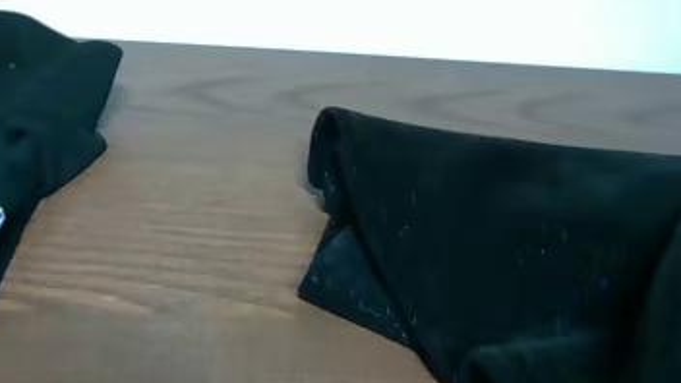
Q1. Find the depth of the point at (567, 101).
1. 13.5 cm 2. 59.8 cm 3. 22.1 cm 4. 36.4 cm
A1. 2

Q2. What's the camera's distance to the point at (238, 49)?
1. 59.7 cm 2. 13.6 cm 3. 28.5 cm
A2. 1

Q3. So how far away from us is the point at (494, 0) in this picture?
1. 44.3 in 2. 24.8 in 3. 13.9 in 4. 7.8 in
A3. 2

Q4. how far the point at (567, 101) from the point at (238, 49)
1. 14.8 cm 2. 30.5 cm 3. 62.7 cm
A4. 2

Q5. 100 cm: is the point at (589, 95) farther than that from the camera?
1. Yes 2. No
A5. 2

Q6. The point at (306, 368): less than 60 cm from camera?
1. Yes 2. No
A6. 1

